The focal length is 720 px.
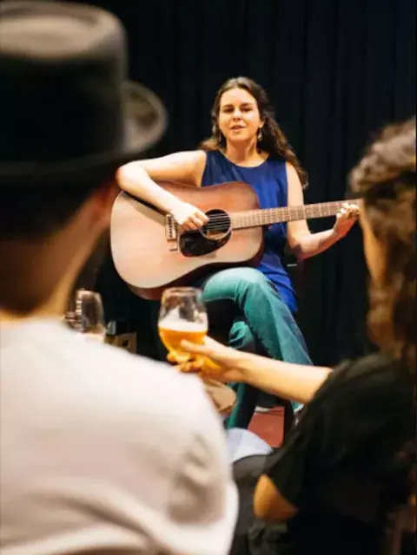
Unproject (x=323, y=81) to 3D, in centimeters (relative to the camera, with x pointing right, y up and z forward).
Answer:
(43, 74, 271)

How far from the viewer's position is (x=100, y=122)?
71 cm

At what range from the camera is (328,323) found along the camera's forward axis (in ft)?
8.86

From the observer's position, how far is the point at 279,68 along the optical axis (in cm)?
275

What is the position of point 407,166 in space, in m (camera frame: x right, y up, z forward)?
(0.30, 0.17, 1.08)

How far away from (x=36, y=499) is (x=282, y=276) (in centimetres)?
169

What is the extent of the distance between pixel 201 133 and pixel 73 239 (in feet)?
7.11

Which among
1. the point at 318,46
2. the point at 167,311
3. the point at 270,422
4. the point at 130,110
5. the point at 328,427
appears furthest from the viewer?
the point at 318,46

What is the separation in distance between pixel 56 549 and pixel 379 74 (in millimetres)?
2330

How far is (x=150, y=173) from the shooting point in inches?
92.7

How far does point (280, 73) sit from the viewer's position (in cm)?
275

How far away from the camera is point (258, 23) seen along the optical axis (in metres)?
2.72

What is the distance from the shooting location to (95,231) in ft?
2.39

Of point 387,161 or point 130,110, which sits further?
point 387,161

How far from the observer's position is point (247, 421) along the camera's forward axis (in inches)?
82.8

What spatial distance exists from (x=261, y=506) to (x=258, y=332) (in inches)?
37.6

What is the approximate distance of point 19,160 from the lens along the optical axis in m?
0.69

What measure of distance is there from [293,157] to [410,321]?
130cm

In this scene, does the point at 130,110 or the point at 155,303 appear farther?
the point at 155,303

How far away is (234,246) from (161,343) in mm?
764

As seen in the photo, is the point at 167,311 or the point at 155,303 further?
the point at 155,303

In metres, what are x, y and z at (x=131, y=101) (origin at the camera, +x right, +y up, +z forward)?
(-0.09, 0.20, 0.83)

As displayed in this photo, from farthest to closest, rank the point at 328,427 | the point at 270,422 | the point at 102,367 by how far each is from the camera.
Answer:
1. the point at 270,422
2. the point at 328,427
3. the point at 102,367
